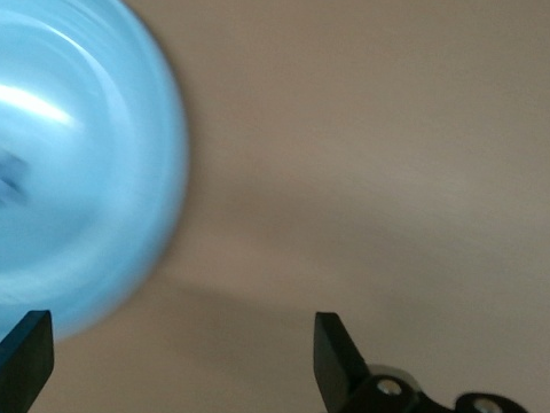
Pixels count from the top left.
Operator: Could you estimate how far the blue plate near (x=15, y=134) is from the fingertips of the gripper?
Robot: 13.9 cm
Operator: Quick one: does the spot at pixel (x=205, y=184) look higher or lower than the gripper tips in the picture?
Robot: higher
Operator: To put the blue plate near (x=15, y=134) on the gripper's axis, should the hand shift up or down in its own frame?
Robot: up
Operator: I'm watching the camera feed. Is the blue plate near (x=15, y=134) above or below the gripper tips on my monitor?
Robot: above
